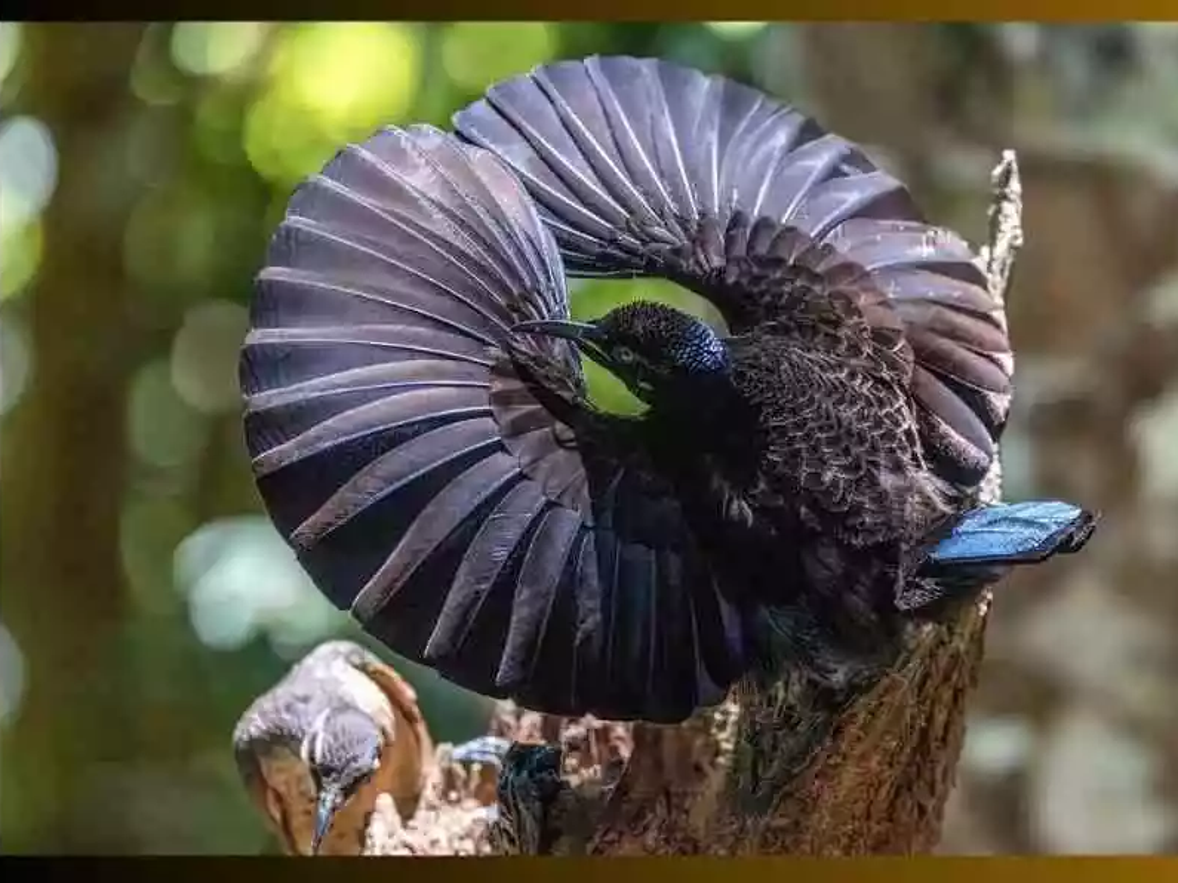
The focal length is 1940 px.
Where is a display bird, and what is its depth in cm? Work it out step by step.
Location: (728, 424)
Opposite edges: (254, 329), (1089, 513)
Size in pixels = √((1089 − 254)² + (513 − 329)²) = 855 px
Physical size ≈ 26.0 cm
Depth = focal length × physical size ÷ size in pixels = 1940 × 26.0 ÷ 855 = 59.0 cm
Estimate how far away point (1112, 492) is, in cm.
66.3
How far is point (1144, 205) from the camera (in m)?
0.67
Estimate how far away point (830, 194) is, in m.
0.63
